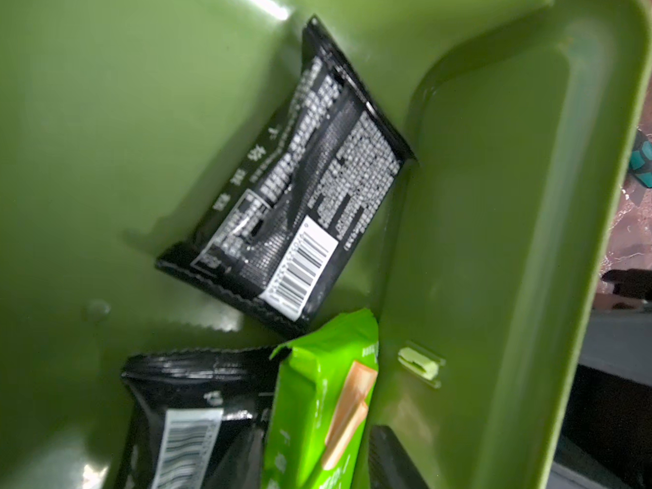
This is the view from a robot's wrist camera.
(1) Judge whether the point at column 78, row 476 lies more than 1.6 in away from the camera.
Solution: yes
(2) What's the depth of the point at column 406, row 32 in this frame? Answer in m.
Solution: roughly 0.104 m
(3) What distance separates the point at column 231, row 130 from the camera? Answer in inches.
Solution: roughly 3.6 in
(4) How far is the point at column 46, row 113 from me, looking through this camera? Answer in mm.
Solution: roughly 71 mm
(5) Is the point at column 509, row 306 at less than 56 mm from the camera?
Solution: no
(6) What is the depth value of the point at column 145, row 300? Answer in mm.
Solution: roughly 86 mm
